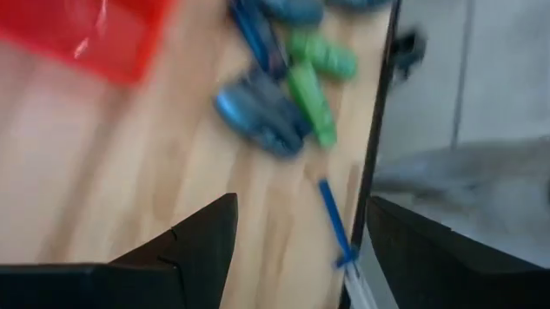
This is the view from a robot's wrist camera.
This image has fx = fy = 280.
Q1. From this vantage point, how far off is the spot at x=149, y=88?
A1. Roughly 28.0 cm.

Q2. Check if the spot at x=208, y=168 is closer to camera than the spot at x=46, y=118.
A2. nope

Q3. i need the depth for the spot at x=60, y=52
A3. Looks like 23.4 cm.

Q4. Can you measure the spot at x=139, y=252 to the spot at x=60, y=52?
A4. About 25.1 cm, straight-line.

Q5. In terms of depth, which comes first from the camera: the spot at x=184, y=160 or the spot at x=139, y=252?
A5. The spot at x=139, y=252, it seems.

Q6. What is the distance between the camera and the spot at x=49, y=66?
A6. The spot at x=49, y=66 sits about 24.1 cm away.

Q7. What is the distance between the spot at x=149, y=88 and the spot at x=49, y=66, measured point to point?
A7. Roughly 8.0 cm.

